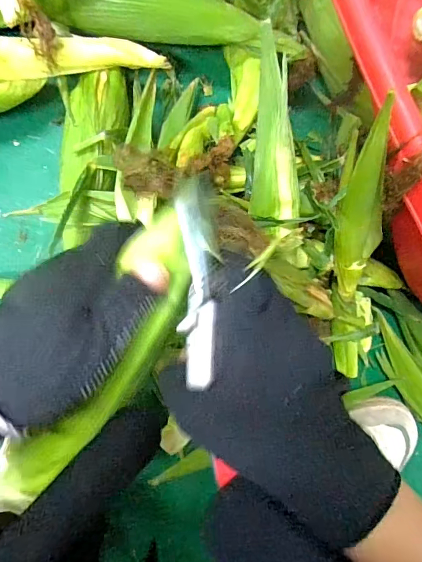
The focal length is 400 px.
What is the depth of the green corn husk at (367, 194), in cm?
38.2
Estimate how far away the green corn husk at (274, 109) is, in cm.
38.5
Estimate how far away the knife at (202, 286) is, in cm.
22.0
